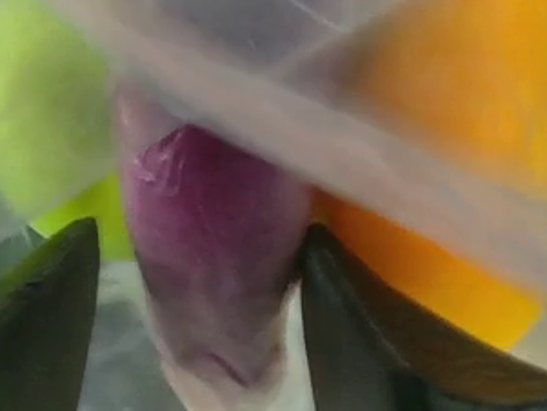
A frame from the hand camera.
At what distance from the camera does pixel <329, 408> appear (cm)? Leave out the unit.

11.1

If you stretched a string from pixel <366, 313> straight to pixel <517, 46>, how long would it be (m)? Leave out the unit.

0.068

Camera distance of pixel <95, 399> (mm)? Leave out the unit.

523

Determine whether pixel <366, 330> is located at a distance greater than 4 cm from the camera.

yes

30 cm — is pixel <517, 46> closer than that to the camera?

yes

